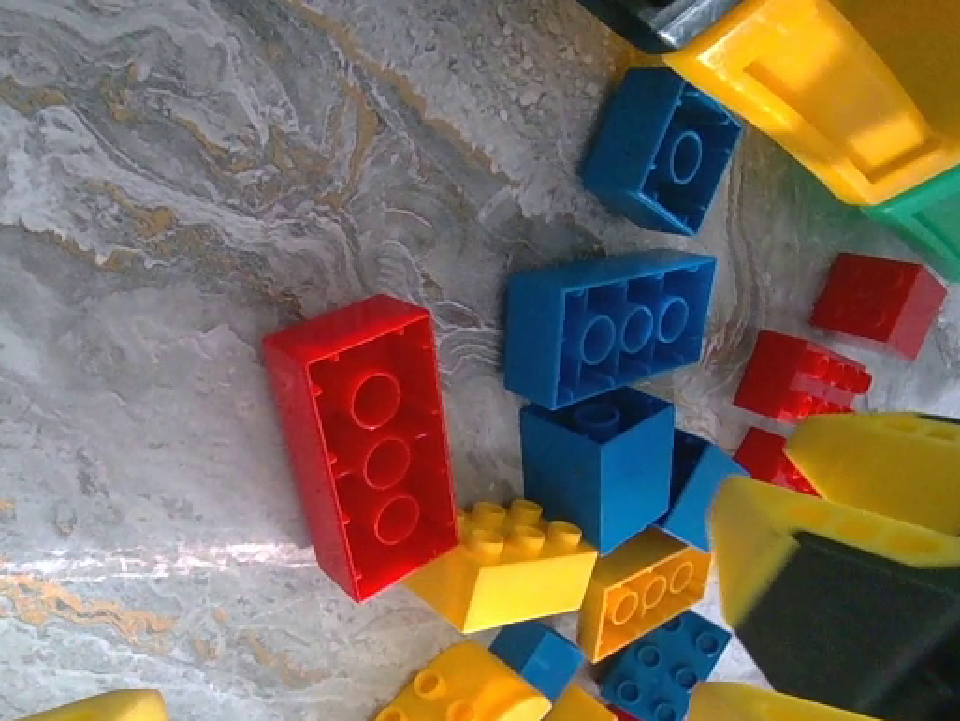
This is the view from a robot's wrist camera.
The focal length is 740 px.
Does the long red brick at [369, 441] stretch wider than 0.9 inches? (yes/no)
Yes

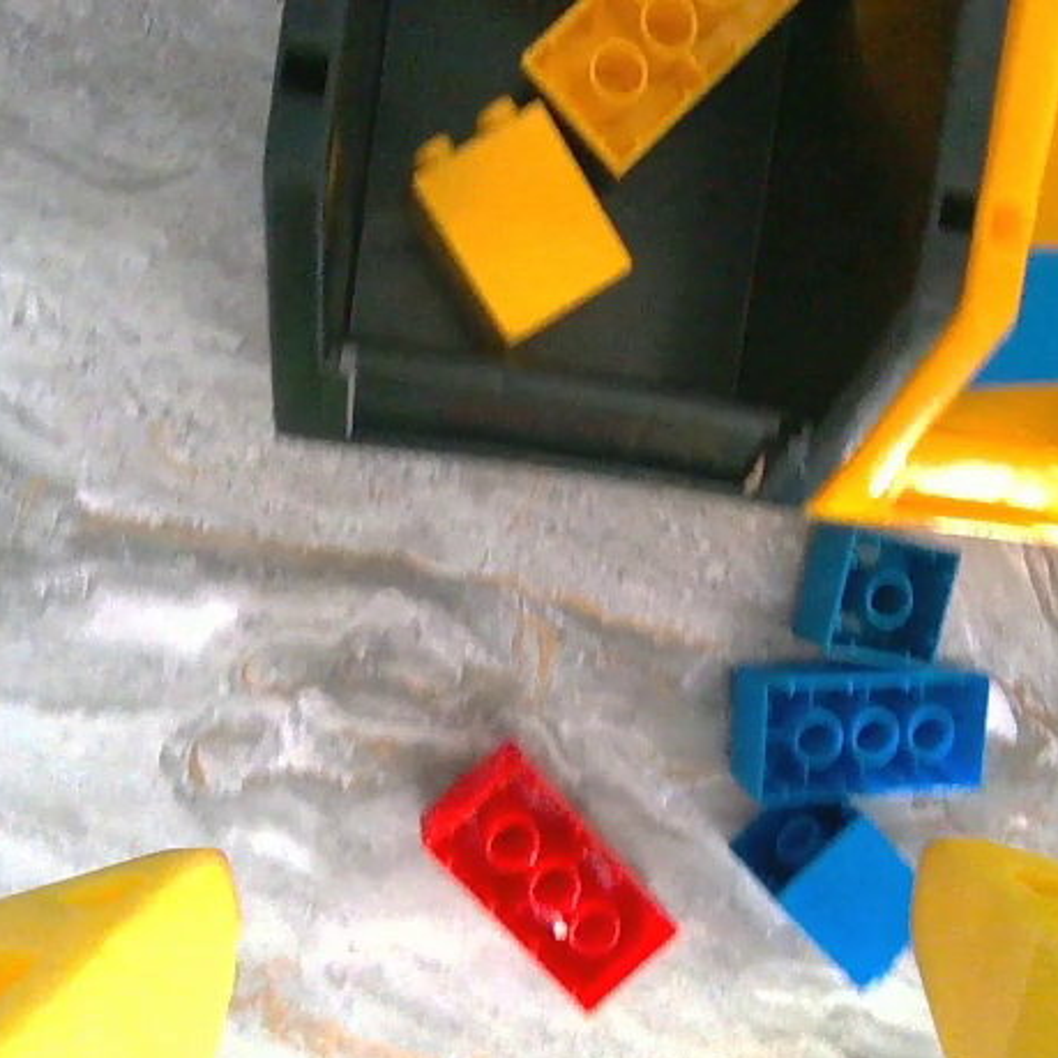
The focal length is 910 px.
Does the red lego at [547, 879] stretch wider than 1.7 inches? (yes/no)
No

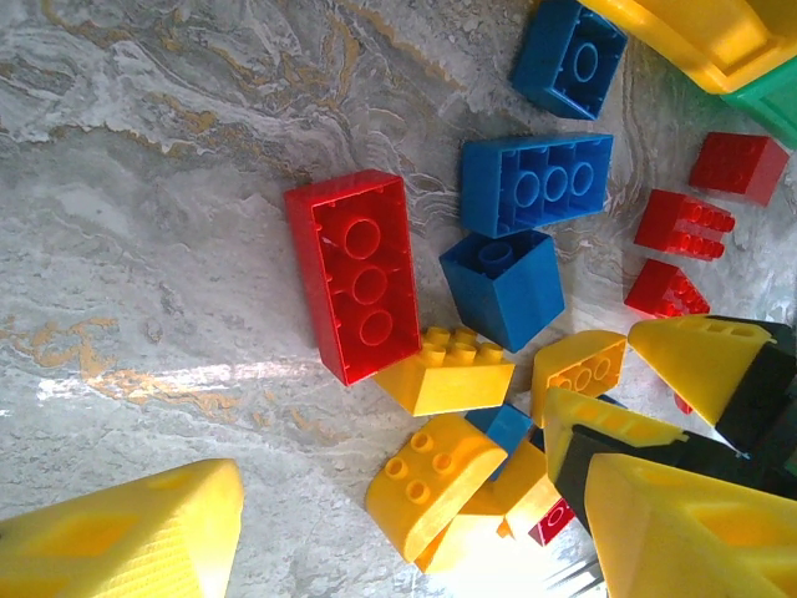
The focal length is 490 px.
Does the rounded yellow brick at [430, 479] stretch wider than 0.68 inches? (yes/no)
Yes

